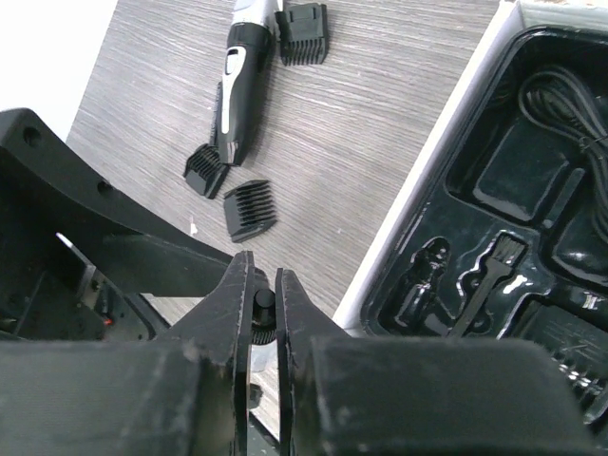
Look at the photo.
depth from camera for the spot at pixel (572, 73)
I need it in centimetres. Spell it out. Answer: twenty-two centimetres
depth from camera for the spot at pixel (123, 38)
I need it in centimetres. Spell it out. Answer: fifty-three centimetres
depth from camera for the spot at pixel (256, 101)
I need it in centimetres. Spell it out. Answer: thirty-six centimetres
